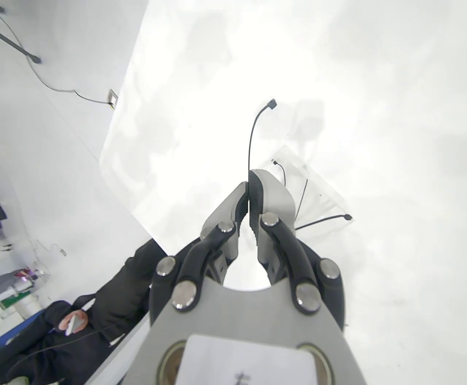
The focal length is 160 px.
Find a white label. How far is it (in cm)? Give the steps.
Position in the image: (242, 359)
Edge pixels: (181, 359), (314, 359)
Size in the image = 314 - 181 = 133 px
True size ≈ 3.4 cm
Depth = focal length · true size / size in the image = 160 · 3.4 / 133 = 4.1 cm
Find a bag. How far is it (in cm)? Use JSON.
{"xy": [317, 193], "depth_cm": 18.7}
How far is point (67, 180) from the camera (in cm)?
169.8
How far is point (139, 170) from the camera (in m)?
0.29
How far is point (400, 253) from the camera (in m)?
0.17
